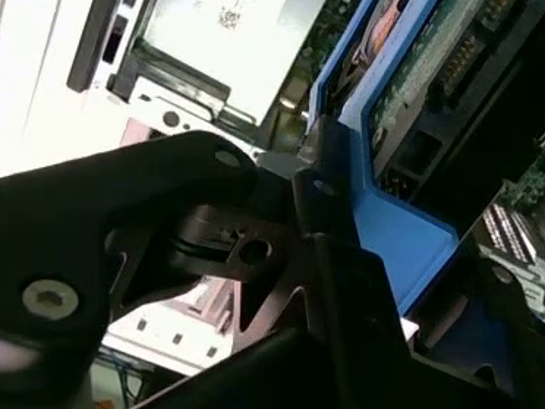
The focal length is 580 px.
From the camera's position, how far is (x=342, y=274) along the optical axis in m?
0.088

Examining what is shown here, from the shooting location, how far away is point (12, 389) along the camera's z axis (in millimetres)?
69

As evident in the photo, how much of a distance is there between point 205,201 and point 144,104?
0.757 ft

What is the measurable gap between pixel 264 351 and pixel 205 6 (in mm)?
256

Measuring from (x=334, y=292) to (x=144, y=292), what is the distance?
3.6cm

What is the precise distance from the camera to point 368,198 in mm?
123

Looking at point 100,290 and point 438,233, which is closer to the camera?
point 100,290

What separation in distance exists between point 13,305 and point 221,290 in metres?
0.516

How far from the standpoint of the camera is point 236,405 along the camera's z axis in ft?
0.230

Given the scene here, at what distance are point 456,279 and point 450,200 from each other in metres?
0.018

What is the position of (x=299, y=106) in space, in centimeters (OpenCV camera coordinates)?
(2.1, -7.4, 43.9)

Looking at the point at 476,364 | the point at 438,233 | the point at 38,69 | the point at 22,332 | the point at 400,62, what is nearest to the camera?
the point at 22,332

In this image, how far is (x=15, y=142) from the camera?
53.6 cm

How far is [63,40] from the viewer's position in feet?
1.581

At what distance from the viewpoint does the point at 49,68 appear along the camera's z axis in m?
0.497

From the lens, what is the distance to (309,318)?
0.086 metres

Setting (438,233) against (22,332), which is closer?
(22,332)

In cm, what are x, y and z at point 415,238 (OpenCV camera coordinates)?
(3.1, 0.7, 12.4)

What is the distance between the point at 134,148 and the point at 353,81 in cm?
11.3

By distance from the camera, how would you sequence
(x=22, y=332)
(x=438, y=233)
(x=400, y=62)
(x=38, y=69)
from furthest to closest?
(x=38, y=69) → (x=400, y=62) → (x=438, y=233) → (x=22, y=332)

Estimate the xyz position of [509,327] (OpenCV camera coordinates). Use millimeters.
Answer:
(43, 22, 100)

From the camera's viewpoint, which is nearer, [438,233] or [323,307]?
[323,307]

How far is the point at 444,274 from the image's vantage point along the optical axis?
12.8 centimetres
